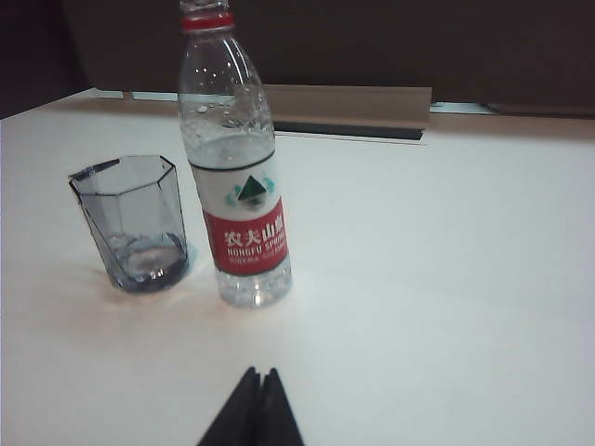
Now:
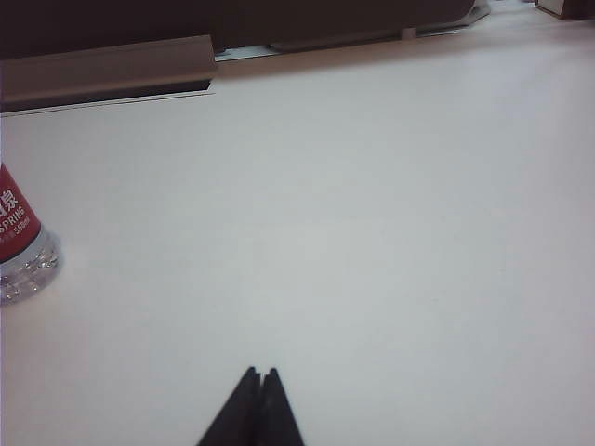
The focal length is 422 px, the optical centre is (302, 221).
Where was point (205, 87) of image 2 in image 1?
[418, 137]
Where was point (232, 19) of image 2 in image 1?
[458, 76]
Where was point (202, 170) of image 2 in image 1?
[418, 224]
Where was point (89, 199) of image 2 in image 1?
[312, 227]
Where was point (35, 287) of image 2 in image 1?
[271, 300]
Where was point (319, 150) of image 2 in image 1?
[550, 232]
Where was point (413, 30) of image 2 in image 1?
out of view
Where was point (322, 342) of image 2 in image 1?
out of view
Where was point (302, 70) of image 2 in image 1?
[524, 136]
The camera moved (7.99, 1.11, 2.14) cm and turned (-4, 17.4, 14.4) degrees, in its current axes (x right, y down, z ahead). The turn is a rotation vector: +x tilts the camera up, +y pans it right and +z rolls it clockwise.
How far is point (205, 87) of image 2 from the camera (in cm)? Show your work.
Same point in image 1: (418, 137)
Lens distortion: small
Corrected for the turn = (418, 137) rotated by (4, -17.4, -14.4) degrees = (261, 99)
Disparity in x = 261 - 205 = 56 px
Pixels from centre = 261 - 302 = -41 px
Depth = (focal length * move right - pixels from centre * move ahead) / disparity = (422 * 7.99 - (-41) * 2.14) / 56 = (3371.78 - (-87.74)) / 56 = 3459.52 / 56 = 61.8 cm
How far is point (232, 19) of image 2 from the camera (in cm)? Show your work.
Same point in image 1: (458, 76)
Lens distortion: small
Corrected for the turn = (458, 76) rotated by (4, -17.4, -14.4) degrees = (284, 32)
Disparity in x = 284 - 232 = 52 px
Pixels from centre = 284 - 302 = -18 px
Depth = (focal length * move right - pixels from centre * move ahead) / disparity = (422 * 7.99 - (-18) * 2.14) / 52 = (3371.78 - (-38.52)) / 52 = 3410.3 / 52 = 65.6 cm
